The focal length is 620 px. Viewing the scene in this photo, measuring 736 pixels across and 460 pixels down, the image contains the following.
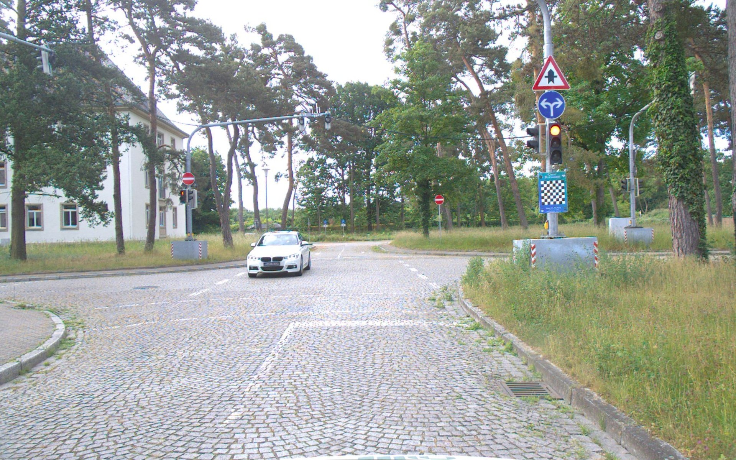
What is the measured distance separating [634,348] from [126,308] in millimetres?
11666

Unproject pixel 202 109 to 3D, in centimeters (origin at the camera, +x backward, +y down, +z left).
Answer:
(-3121, -562, 864)

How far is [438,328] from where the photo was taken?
961 cm

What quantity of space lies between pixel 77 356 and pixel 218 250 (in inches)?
1098

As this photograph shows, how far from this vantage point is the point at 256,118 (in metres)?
32.5

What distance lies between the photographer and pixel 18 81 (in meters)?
25.3

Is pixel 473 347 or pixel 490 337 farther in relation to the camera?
pixel 490 337

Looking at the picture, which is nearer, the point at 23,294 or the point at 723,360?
the point at 723,360

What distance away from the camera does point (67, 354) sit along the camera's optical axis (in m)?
8.89

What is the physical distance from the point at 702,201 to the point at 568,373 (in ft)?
30.4

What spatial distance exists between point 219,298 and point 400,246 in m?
33.0

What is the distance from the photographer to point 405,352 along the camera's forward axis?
7.74 meters

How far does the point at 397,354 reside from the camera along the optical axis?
298 inches

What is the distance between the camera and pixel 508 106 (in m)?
41.1

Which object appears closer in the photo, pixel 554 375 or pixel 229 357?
pixel 554 375

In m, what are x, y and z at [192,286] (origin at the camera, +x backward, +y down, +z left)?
(-18.46, 1.71, 5.42)

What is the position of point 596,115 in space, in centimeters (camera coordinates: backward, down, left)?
(-3924, -672, -1412)

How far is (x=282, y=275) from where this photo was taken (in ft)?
70.1

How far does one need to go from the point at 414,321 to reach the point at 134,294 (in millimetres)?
9790

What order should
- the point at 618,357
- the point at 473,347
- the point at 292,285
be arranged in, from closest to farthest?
1. the point at 618,357
2. the point at 473,347
3. the point at 292,285

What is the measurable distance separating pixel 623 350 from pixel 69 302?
46.5 feet

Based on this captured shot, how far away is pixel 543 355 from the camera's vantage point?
7.27 metres

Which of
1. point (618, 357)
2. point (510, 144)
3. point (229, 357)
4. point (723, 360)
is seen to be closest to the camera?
point (723, 360)
